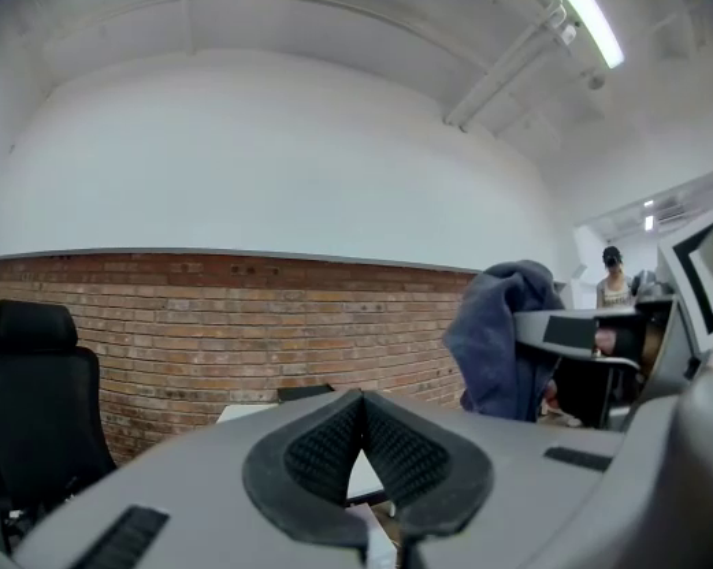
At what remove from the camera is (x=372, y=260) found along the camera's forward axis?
3.325ft

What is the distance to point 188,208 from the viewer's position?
74.1 centimetres

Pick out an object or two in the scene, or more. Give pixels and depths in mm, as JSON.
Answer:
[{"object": "cloth", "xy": [498, 341], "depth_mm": 129}]

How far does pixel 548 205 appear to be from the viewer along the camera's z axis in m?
1.949

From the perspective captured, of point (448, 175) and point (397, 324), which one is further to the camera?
point (448, 175)

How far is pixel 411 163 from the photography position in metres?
1.200

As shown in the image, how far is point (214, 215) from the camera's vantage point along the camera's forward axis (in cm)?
77.7

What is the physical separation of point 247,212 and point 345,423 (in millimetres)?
959

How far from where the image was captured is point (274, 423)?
68 millimetres

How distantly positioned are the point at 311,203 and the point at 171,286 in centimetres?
78.0

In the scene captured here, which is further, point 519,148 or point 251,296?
point 519,148

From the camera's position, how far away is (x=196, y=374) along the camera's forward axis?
2.509ft

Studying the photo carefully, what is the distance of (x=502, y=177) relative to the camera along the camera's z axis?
160.7 centimetres

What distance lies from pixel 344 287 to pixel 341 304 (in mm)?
87

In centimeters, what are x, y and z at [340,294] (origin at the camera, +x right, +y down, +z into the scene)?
(-8.4, 5.3, 105.2)

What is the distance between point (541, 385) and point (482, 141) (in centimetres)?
237.6

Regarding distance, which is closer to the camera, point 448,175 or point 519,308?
point 519,308

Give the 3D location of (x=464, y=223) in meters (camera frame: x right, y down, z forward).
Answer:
(0.727, -0.415, 1.271)
